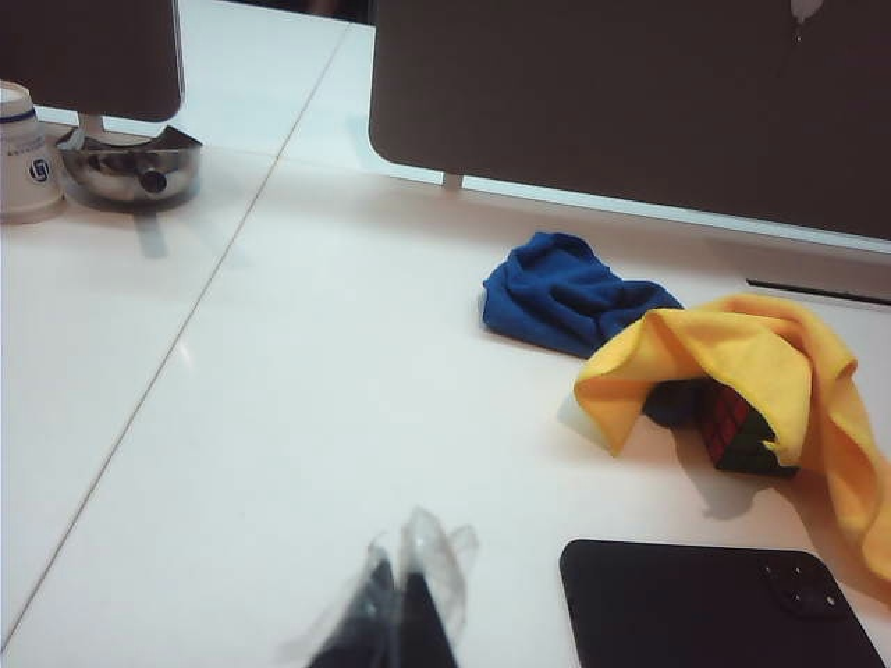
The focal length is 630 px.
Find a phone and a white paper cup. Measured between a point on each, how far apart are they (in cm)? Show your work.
Phone: at (717, 606), depth: about 34.1 cm
White paper cup: at (28, 153), depth: about 51.6 cm
Gap across the image: about 57.0 cm
Depth gap = 51.6 - 34.1 = 17.5 cm
Distance = sqrt(gap across the image^2 + depth gap^2) = sqrt(57.0^2 + 17.5^2) = 59.6 cm
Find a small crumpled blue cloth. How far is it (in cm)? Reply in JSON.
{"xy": [571, 295], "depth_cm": 52.1}
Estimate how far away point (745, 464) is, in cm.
43.5
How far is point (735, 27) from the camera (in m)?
0.630
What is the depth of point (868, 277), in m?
0.734
